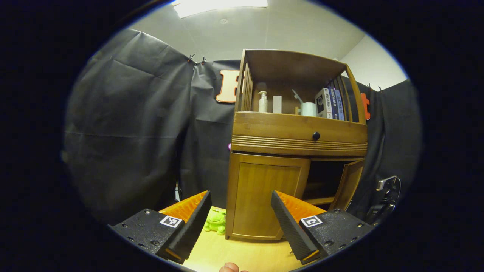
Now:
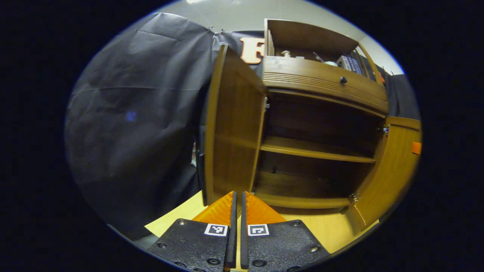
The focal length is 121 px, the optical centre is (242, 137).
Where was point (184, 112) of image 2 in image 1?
[164, 159]
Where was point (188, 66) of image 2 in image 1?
[165, 110]
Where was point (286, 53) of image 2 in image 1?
[262, 93]
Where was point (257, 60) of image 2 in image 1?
[235, 98]
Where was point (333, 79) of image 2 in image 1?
[305, 136]
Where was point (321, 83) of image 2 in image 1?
[291, 143]
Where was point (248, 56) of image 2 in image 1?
[226, 93]
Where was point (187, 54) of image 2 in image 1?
[165, 97]
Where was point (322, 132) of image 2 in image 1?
hidden
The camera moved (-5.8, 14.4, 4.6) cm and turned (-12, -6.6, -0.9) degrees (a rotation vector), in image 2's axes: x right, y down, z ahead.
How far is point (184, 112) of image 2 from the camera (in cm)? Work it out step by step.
Match in image 1: (164, 159)
Lens distortion: too large to triangulate
Estimated depth ≈ 52.7 cm
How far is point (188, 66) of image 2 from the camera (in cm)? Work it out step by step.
Match in image 1: (165, 110)
Lens distortion: too large to triangulate
Estimated depth ≈ 48.5 cm
